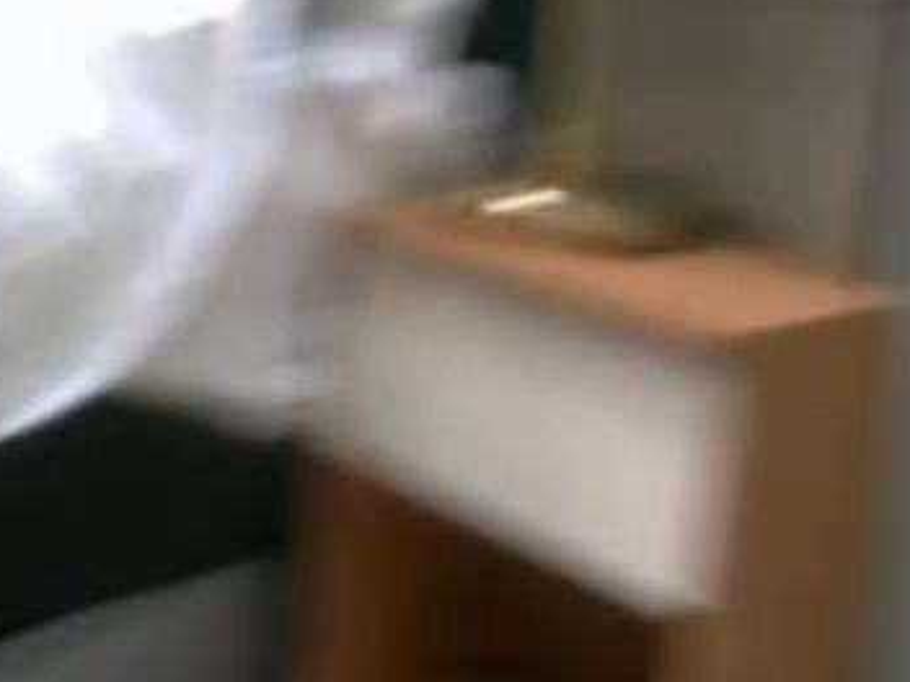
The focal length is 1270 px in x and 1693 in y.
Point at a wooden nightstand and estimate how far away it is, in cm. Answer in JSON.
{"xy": [683, 572], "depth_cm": 91.4}
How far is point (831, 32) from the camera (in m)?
1.11
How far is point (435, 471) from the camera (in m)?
1.01
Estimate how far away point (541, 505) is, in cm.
94.9
